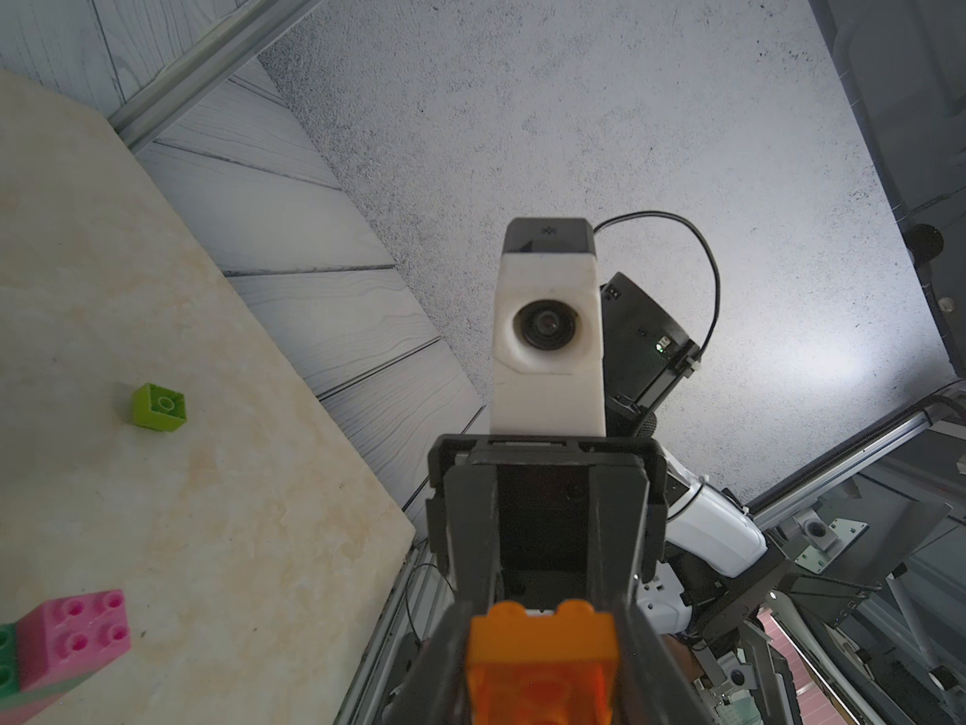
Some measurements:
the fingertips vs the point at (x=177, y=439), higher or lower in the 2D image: Lower.
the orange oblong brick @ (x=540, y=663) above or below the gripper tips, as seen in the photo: Below.
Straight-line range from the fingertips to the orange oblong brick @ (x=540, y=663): 2 cm.
